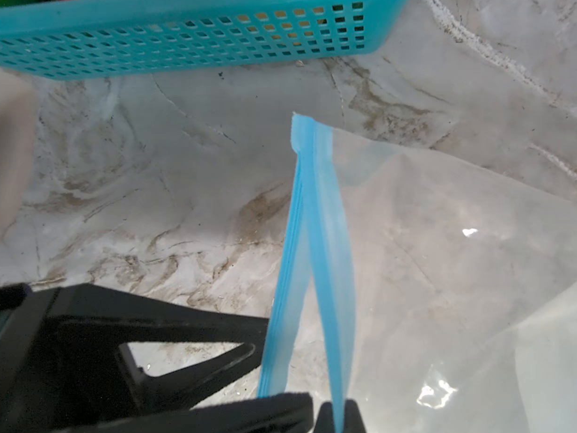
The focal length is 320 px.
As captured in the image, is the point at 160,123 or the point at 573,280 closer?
the point at 573,280

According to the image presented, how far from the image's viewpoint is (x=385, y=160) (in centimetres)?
23.0

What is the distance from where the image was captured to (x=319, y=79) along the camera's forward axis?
0.25 m

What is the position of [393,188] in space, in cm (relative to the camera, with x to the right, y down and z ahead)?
(7.9, -1.9, 22.7)

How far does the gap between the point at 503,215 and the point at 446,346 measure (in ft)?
0.32

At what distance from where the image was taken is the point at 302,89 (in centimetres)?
25.2

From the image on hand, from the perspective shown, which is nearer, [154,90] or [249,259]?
[249,259]

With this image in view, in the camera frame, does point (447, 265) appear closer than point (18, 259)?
Yes

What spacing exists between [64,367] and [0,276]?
0.832ft

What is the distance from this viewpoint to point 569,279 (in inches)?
7.40

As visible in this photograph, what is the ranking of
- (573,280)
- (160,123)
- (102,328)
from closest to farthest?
(102,328), (573,280), (160,123)

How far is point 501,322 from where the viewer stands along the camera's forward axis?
0.647 ft

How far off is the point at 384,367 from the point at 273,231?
12.7cm

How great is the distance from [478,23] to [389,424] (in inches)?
11.18

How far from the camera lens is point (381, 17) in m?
0.18

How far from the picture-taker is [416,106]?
0.23 metres

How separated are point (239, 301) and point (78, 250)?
0.14 m

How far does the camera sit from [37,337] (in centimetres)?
10.6

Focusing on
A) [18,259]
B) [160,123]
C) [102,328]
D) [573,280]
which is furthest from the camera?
[18,259]

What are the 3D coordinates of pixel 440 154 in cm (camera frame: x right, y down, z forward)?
(11.2, -4.3, 22.0)

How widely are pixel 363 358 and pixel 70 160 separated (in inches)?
11.20

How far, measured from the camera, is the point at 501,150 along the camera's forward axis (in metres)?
0.21

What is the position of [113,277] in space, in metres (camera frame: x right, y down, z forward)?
(-0.138, 0.048, 0.280)
